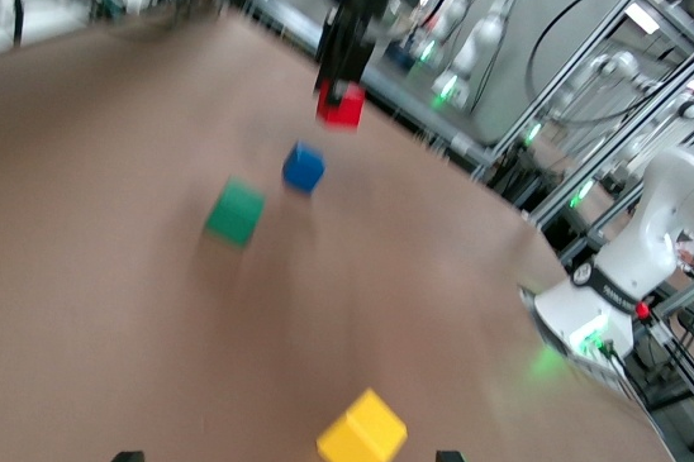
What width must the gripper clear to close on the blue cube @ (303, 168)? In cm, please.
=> 6.2 cm
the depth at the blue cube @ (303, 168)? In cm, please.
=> 74.9 cm
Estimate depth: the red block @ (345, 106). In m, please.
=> 0.631 m
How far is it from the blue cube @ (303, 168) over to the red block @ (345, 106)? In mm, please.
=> 142 mm
